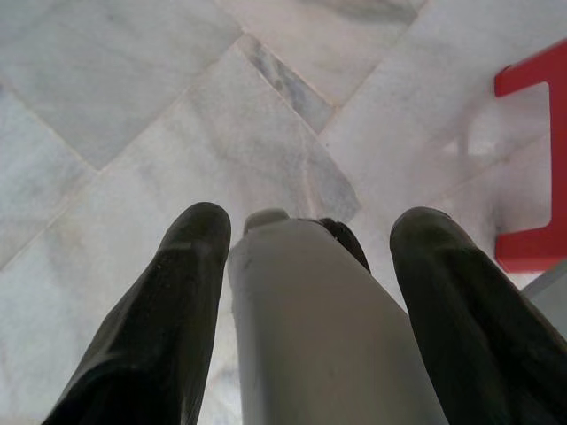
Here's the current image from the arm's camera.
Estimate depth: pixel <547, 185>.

Around 58 centimetres.

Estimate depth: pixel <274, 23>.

Around 57 centimetres.

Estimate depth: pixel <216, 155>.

Around 55 centimetres.

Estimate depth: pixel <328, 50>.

Around 58 centimetres.

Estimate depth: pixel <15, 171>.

Around 52 centimetres.

